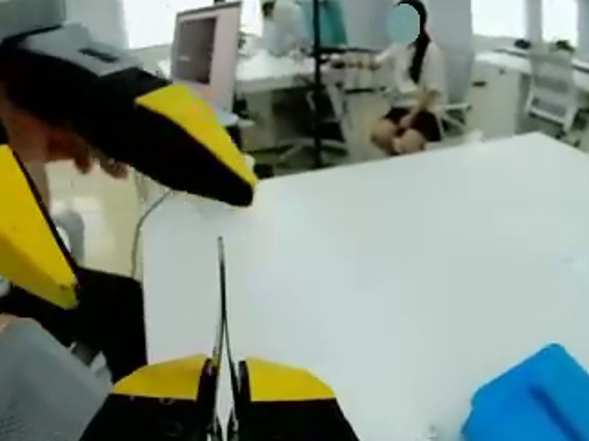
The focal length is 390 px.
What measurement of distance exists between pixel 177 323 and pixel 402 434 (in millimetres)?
272

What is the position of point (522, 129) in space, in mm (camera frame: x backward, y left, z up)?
(-2633, -1854, 641)

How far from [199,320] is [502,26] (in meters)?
5.77

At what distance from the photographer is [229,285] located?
0.48 m

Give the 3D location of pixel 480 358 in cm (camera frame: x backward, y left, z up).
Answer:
(-36.0, -20.3, -14.9)

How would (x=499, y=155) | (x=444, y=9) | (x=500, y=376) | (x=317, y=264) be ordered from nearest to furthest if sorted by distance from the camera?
(x=500, y=376) < (x=317, y=264) < (x=499, y=155) < (x=444, y=9)

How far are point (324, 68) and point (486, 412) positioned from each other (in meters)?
2.18

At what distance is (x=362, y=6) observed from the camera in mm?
4121

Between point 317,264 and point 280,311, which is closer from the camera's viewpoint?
point 280,311

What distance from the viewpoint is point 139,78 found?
119 mm

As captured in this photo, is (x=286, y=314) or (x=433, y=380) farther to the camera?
(x=286, y=314)

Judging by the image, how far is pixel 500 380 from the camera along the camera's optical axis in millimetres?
283

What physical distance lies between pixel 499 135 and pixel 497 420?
3.19m

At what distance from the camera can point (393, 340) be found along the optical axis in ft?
1.30

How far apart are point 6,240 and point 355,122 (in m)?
2.55

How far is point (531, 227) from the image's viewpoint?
1.870 ft

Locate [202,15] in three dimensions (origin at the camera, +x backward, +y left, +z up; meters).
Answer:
(-0.753, 0.192, 0.457)

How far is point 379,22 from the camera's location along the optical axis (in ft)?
13.94

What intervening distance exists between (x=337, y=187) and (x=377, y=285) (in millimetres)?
286

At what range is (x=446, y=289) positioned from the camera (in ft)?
1.52

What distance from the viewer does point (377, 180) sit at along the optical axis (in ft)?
2.47

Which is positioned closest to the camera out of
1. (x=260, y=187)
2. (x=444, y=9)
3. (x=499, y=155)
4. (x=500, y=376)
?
(x=500, y=376)

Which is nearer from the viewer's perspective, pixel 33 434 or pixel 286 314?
pixel 33 434
